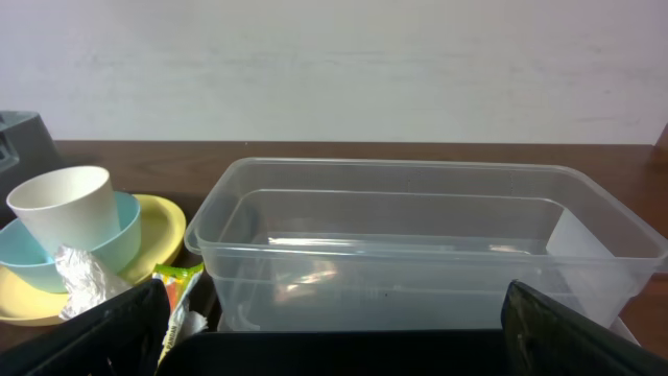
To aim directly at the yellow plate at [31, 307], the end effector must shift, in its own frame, down.
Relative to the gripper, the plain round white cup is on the left.
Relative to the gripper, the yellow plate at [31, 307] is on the left.
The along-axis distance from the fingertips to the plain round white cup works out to 17.5 centimetres.
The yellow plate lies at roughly 29.0 centimetres from the camera.
